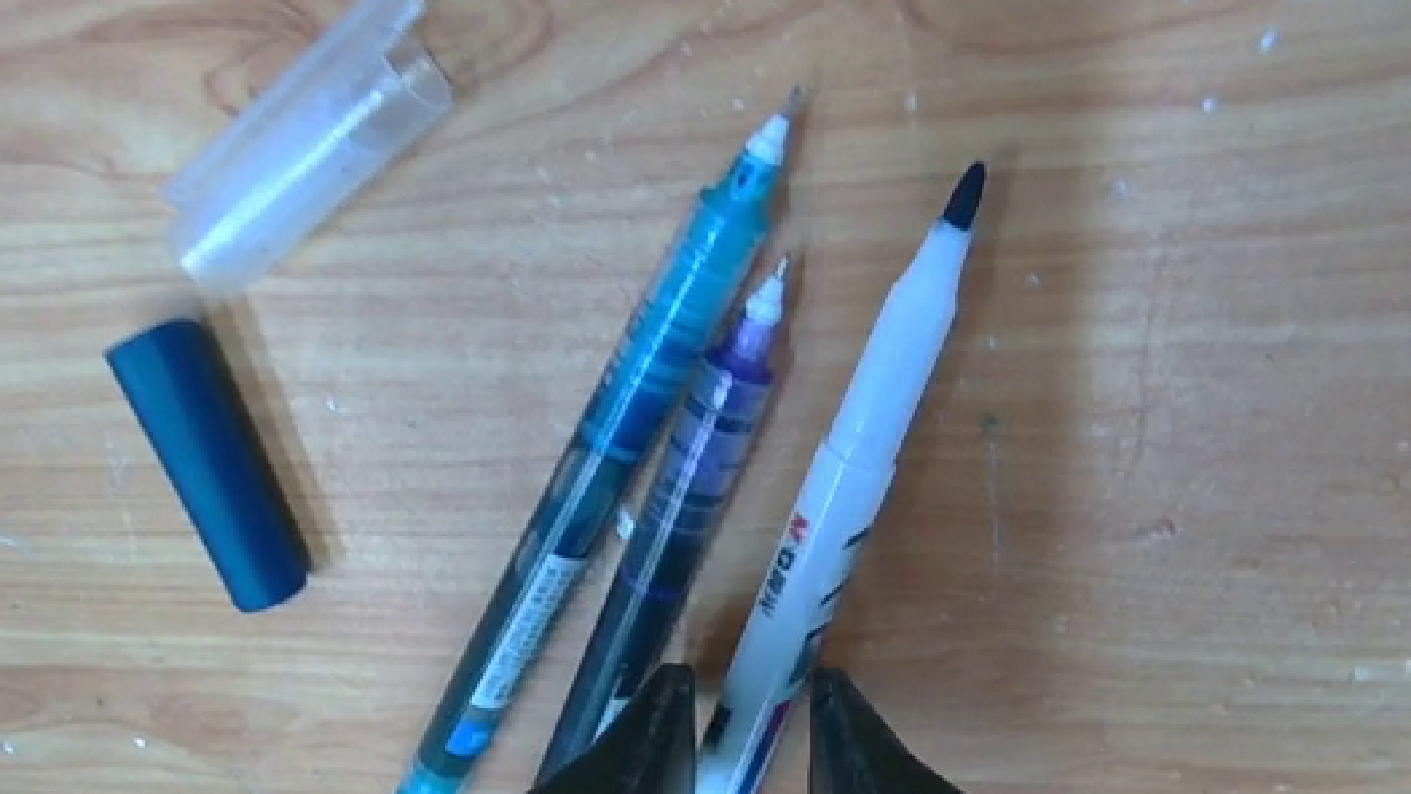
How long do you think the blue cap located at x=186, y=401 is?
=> roughly 1.6in
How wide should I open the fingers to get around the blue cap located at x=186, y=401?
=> roughly 0.5in
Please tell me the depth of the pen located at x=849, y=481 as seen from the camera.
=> roughly 5.0in
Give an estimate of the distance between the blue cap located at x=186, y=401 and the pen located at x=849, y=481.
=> roughly 3.5in
